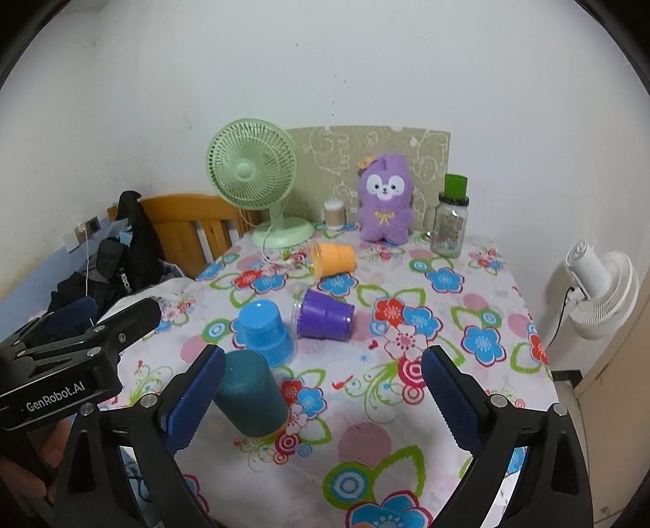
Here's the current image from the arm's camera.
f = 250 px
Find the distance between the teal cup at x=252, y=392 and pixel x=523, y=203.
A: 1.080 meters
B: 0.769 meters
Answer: B: 0.769 meters
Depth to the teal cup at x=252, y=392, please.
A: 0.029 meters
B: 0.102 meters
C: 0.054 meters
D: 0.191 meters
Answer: D: 0.191 meters
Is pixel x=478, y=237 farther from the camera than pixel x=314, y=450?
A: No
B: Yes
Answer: B: Yes
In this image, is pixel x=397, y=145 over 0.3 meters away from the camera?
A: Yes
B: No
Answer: A: Yes
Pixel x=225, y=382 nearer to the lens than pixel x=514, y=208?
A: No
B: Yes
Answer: B: Yes
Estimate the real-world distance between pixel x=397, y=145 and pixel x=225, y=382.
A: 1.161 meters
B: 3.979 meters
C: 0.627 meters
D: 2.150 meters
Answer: C: 0.627 meters
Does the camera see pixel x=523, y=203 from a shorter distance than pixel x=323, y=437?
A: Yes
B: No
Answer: B: No
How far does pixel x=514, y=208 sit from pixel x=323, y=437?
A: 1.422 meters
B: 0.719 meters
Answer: B: 0.719 meters
